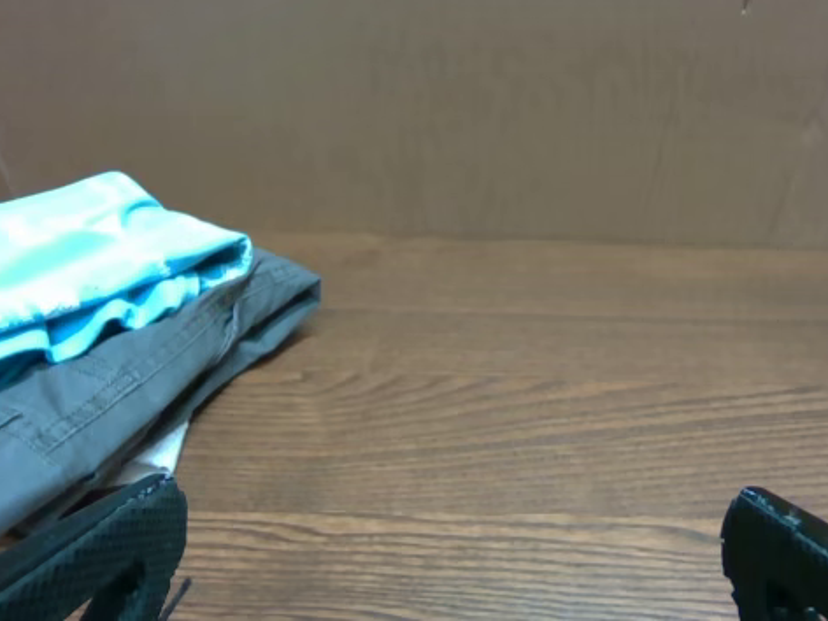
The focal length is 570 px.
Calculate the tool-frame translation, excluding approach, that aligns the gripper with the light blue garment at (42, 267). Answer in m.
left: 0.234 metres, down: 0.047 metres
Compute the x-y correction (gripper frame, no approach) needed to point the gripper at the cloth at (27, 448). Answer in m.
left: 0.189 metres, down: 0.091 metres
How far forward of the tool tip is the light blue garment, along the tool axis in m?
0.223 metres
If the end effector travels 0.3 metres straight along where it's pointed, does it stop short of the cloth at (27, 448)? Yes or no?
no
